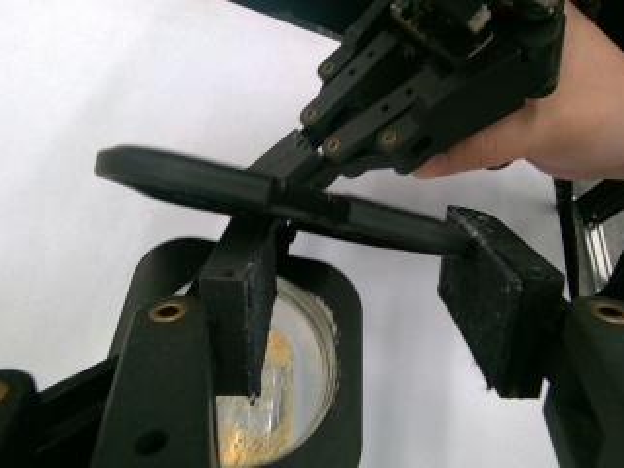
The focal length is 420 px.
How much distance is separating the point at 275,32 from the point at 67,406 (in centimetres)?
32.9

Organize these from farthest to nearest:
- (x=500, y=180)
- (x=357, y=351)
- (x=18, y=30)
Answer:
(x=500, y=180)
(x=18, y=30)
(x=357, y=351)

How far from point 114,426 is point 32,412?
1.6 cm

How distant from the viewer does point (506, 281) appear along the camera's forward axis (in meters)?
0.076

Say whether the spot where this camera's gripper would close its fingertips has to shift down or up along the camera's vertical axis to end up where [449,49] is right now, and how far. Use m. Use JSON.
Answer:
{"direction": "up", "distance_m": 0.064}

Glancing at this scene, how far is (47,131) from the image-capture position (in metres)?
0.238

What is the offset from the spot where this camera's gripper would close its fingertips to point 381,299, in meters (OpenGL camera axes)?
(0.028, -0.036, -0.132)

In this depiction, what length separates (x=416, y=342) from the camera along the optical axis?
236 millimetres

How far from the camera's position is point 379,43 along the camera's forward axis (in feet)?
0.547

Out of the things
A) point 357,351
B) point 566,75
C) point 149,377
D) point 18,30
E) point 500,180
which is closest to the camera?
point 149,377

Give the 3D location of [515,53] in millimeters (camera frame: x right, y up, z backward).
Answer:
(65, 57, -133)

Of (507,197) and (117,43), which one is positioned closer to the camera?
(117,43)

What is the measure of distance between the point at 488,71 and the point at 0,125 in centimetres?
24.6

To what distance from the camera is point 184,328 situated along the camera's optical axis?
0.068m

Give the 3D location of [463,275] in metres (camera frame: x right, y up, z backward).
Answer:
(0.034, -0.009, -0.095)

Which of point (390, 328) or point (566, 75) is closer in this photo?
point (566, 75)

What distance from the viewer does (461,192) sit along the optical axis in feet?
0.992

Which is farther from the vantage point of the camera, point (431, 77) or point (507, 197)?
point (507, 197)

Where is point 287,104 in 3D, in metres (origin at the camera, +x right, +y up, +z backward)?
(-0.017, 0.092, -0.300)

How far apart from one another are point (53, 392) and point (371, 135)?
0.123m

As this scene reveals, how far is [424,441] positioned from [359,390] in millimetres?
107

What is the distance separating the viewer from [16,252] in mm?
201

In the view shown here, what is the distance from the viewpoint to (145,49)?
289 mm

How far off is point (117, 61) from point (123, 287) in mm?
160

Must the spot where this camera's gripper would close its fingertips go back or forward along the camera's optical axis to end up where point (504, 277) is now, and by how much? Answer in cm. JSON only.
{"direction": "back", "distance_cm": 3.5}

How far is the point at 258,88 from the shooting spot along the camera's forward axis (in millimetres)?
300

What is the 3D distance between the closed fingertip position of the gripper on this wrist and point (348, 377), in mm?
46
